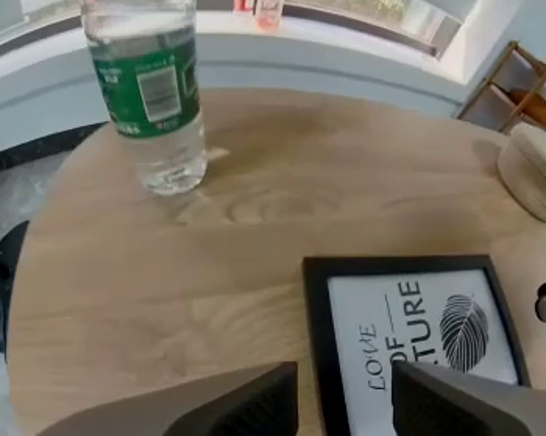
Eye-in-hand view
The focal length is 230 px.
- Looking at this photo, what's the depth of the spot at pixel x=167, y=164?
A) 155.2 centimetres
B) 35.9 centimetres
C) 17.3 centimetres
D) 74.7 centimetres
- C
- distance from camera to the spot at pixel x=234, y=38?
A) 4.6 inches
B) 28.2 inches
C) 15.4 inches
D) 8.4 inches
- B
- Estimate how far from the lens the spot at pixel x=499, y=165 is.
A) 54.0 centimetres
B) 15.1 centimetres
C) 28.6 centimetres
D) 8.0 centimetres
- C
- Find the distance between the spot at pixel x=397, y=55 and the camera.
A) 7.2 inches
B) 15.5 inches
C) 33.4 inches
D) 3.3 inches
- C
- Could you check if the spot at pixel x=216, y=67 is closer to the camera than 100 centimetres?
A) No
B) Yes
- B
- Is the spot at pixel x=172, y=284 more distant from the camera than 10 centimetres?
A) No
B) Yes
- B
